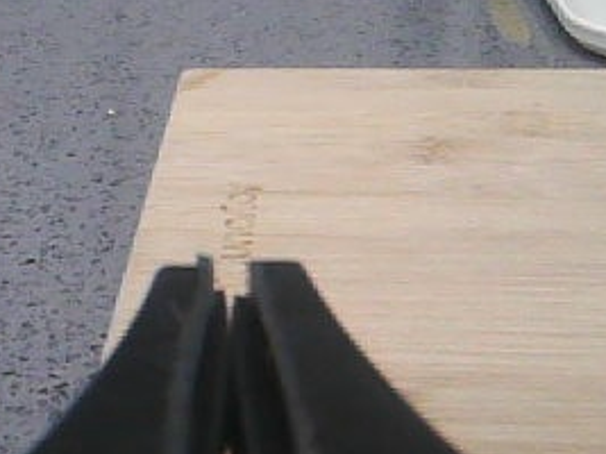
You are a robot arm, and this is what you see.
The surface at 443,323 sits 25.2 cm from the camera.
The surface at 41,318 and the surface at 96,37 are 20.8 cm apart.
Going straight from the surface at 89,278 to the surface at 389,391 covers 21.0 cm.
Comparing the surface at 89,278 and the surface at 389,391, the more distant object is the surface at 89,278.
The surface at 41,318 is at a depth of 27.9 cm.
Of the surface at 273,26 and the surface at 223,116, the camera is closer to the surface at 223,116.
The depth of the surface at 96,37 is 45.9 cm.
